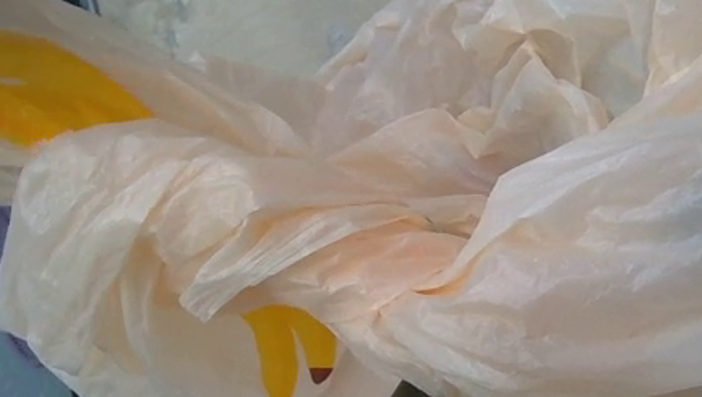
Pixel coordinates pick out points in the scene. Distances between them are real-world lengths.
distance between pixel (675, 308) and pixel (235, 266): 2.9 in.
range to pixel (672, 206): 4.1 in.
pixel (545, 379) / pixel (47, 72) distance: 4.6 in.
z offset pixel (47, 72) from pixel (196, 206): 1.1 in.
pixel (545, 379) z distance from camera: 4.0 in.
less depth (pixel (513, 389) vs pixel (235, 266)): Pixel (513, 389).
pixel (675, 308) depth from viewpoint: 4.0 in.
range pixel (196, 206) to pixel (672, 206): 3.2 in.
